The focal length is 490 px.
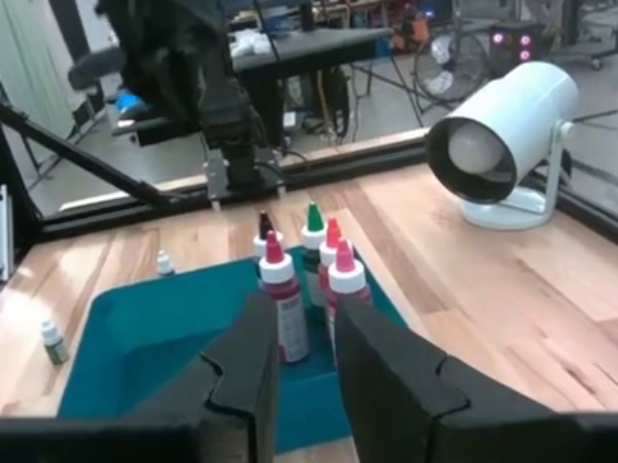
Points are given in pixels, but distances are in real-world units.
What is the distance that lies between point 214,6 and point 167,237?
0.360 meters

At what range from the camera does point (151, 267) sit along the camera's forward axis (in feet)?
2.091

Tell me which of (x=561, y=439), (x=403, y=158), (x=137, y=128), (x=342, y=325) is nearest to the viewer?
(x=561, y=439)

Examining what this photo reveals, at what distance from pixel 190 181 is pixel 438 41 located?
141.71 inches

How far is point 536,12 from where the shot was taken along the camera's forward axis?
418.5 cm

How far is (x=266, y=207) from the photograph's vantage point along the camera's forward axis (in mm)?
765

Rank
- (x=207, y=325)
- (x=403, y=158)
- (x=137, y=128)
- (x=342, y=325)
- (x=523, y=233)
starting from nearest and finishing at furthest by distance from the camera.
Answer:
(x=342, y=325), (x=207, y=325), (x=523, y=233), (x=403, y=158), (x=137, y=128)

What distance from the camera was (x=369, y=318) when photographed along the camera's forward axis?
0.302 ft

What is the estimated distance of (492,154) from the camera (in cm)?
55.4

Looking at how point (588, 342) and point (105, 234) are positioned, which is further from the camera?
point (105, 234)

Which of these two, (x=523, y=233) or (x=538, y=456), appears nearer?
(x=538, y=456)

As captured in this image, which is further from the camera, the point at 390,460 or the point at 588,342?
the point at 588,342

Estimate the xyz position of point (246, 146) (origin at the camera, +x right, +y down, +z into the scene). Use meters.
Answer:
(-0.099, -0.133, 0.766)

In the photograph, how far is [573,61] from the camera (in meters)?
4.336

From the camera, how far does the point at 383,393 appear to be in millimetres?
78

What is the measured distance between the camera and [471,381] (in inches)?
2.70

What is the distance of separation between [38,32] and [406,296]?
474.2 cm

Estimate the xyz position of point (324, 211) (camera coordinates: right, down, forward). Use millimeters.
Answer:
(20, -29, 719)

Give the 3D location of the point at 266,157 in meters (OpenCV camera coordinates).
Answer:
(-0.075, -0.127, 0.840)

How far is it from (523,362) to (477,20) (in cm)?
411.1

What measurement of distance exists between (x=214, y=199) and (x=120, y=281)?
0.219 meters

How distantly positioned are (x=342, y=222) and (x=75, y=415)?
42.3cm

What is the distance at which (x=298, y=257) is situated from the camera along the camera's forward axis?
48.4 centimetres
